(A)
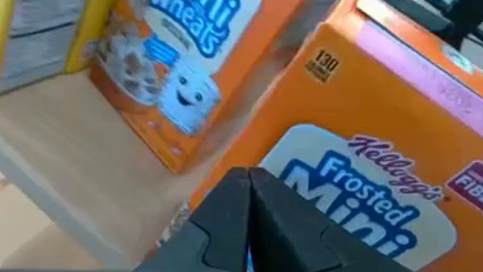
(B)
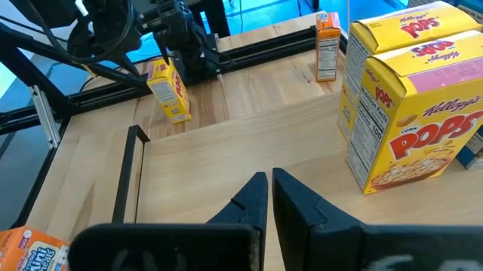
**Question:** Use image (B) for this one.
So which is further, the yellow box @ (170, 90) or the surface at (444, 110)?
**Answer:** The yellow box @ (170, 90)

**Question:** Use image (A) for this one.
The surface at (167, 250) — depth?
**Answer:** About 6.4 centimeters

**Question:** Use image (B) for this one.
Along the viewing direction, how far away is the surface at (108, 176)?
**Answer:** About 48.9 centimeters

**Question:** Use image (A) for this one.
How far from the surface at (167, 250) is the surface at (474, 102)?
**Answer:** About 8.3 centimeters

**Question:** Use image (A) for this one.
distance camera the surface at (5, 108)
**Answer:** About 17.8 centimeters

